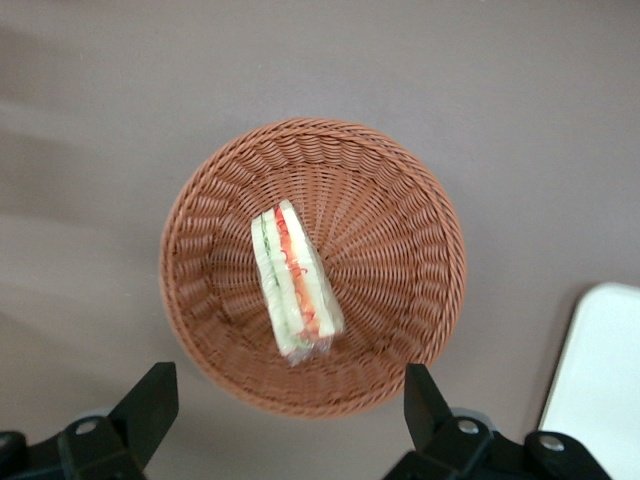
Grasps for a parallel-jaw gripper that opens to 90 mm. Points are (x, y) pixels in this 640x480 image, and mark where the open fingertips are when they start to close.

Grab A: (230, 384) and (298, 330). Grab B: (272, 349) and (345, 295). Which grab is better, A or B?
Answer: B

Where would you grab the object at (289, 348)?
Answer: [[255, 309], [337, 283]]

